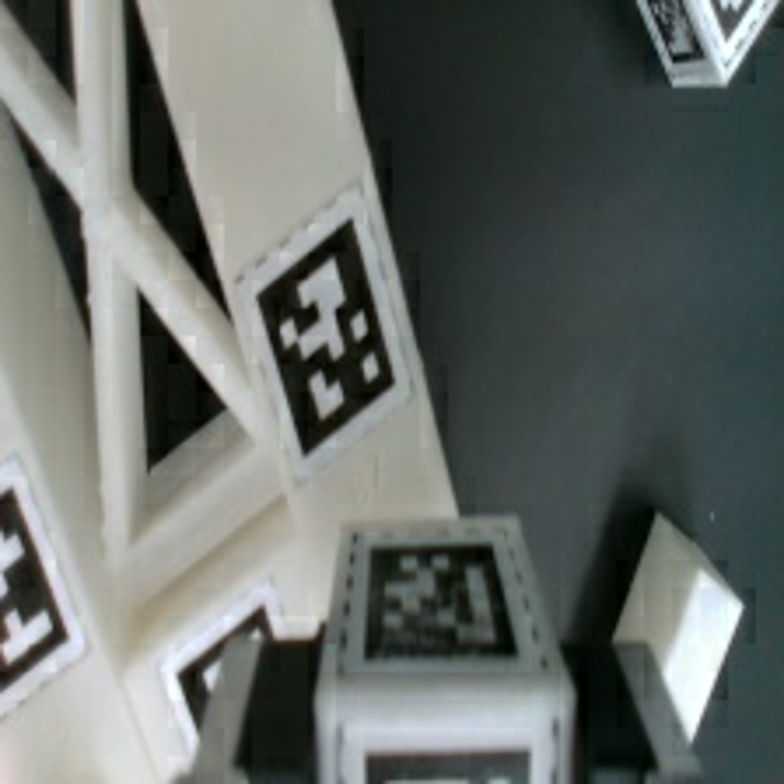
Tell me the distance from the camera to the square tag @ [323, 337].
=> about 10.3 cm
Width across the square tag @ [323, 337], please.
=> about 2.6 cm
